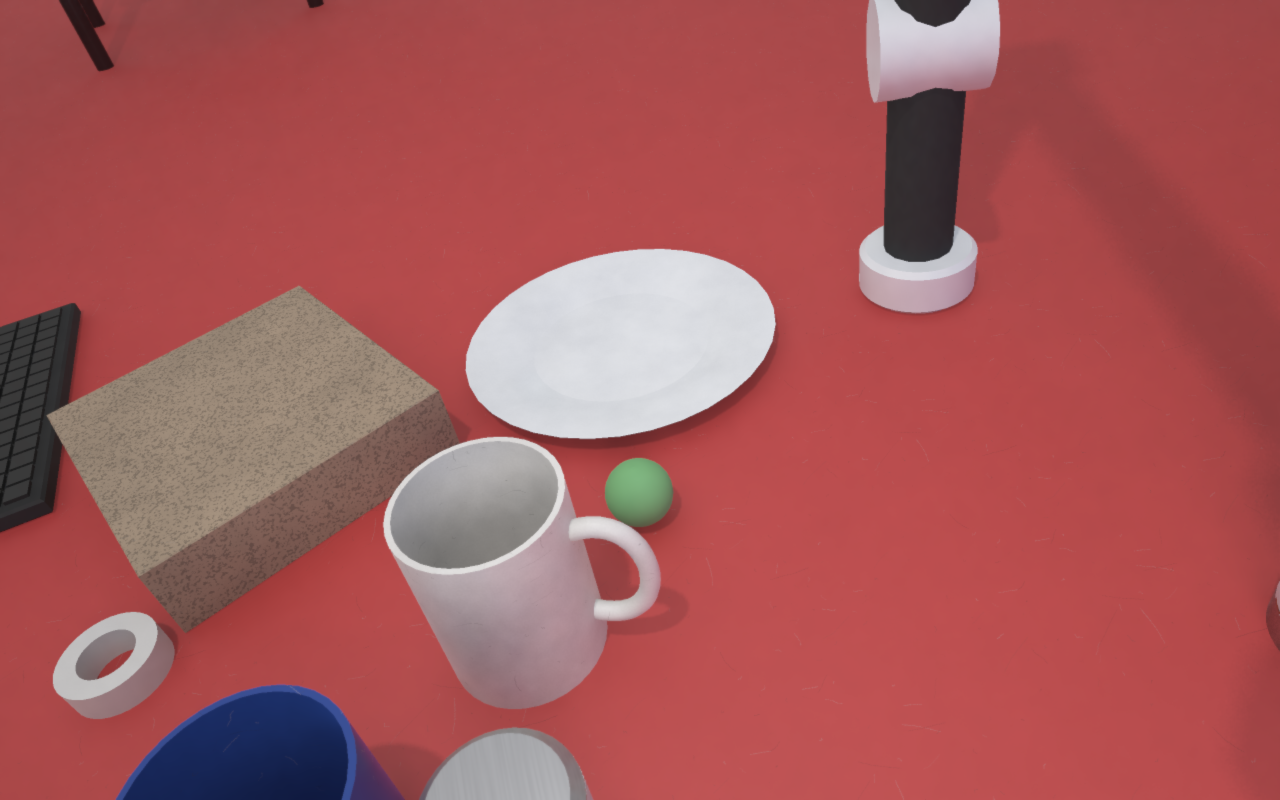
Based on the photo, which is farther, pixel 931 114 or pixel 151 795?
pixel 931 114

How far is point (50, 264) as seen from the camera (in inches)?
36.30

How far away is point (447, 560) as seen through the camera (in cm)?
45.0

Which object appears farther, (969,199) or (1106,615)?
(969,199)

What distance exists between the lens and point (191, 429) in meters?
0.562

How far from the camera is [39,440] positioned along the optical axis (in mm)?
650

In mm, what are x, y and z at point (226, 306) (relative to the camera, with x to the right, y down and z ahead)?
(-378, -85, 791)

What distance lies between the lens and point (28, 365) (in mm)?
734

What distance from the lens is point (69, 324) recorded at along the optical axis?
784 millimetres

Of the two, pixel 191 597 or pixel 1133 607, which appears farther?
pixel 191 597

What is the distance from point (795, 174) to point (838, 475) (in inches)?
15.50

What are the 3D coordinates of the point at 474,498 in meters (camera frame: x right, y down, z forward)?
(-0.085, 0.051, 0.445)

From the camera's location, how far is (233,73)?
1.363 m

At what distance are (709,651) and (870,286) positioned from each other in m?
0.313

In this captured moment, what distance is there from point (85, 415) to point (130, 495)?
114mm

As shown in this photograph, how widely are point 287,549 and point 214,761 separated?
18.9cm

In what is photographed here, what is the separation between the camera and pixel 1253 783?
1.154 feet
